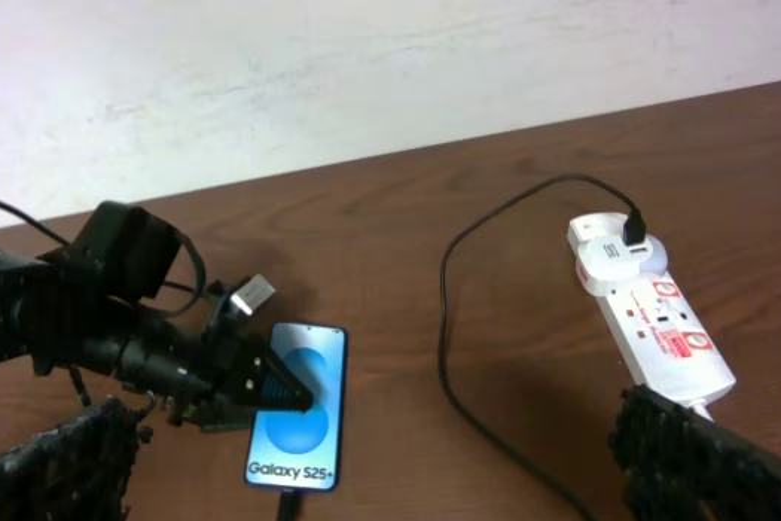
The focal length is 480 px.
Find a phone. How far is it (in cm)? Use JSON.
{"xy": [296, 438], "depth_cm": 42.2}
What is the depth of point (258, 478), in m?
0.409
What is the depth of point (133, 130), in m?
0.643
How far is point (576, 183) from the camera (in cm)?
57.0
